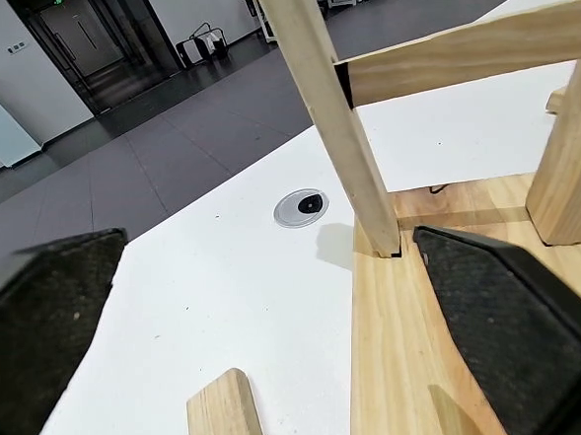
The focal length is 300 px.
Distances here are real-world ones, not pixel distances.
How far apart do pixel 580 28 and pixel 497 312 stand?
15.5 centimetres

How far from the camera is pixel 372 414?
0.14 meters

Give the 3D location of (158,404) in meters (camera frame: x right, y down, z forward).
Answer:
(-0.098, 0.139, 0.216)

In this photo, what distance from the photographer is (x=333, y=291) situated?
24.0cm

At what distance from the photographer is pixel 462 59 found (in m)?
0.15

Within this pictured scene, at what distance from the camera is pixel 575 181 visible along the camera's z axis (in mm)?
158

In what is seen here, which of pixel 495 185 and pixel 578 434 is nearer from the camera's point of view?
pixel 578 434

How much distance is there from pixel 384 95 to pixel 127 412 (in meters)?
0.28

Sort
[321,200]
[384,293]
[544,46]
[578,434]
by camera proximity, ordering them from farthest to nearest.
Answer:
1. [321,200]
2. [384,293]
3. [544,46]
4. [578,434]

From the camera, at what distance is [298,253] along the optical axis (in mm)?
291

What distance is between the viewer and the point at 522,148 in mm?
295

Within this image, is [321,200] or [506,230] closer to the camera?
[506,230]

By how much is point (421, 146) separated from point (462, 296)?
1.062 feet

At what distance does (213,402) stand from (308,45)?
0.693ft

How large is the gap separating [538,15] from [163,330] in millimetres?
331

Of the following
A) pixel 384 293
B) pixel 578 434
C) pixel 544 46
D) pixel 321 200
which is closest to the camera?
pixel 578 434

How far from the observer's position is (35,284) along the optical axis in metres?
0.06

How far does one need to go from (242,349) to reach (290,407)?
0.06 meters

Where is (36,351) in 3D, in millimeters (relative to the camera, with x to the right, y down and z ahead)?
(-50, 27, 58)

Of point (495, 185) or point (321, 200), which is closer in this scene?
point (495, 185)

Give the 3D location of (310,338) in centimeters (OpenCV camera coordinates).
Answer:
(1.4, 8.9, 21.4)

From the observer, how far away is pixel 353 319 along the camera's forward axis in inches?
7.35

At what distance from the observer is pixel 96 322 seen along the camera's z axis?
0.261ft
